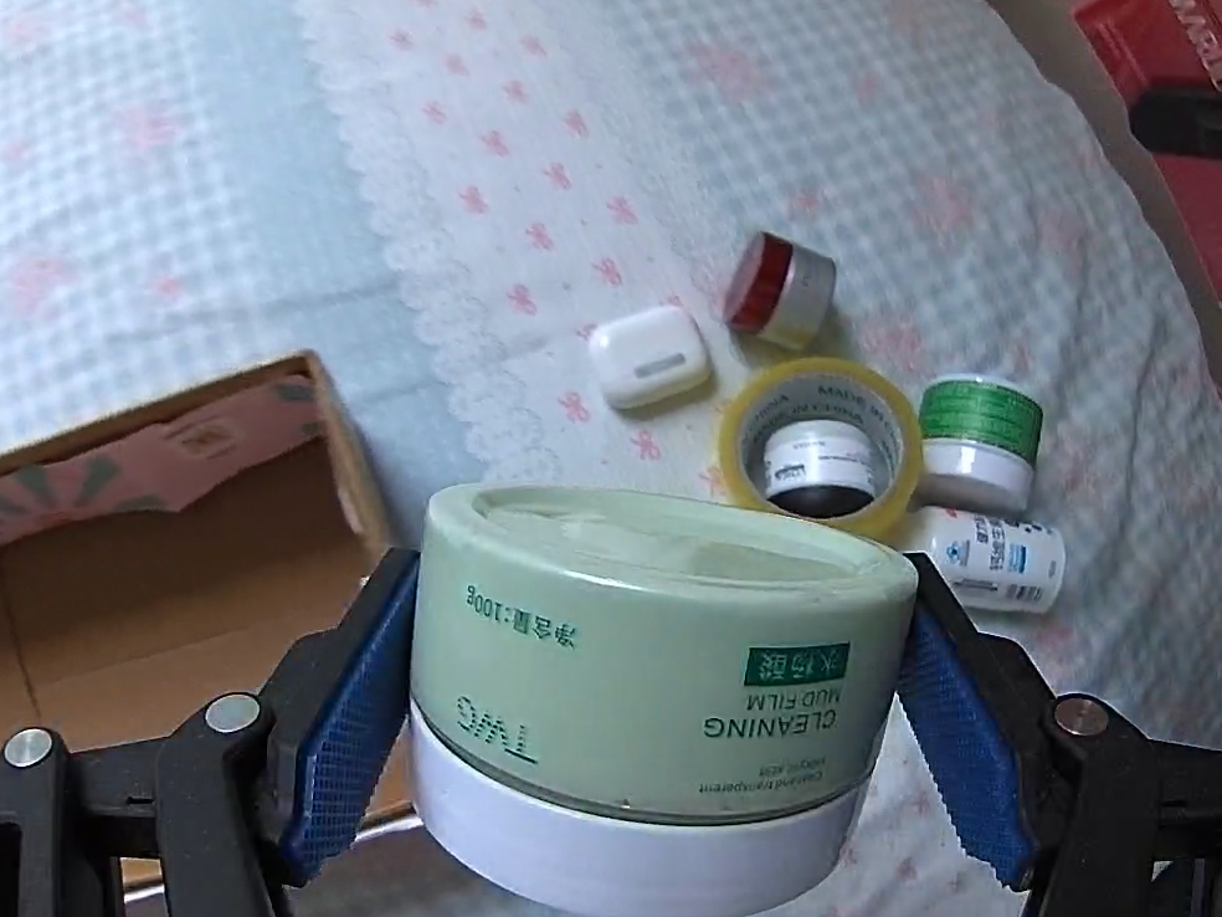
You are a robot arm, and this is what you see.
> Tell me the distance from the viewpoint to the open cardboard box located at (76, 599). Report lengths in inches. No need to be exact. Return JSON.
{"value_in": 11}
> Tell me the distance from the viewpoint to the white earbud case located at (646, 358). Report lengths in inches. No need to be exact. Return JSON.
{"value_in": 15}
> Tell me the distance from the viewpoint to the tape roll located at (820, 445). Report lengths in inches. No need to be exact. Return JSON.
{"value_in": 14}
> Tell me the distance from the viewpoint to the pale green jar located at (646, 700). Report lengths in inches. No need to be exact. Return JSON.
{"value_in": 3}
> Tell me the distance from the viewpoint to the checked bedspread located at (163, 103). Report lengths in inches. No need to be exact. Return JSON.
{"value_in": 15}
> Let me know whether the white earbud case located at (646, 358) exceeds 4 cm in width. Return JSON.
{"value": true}
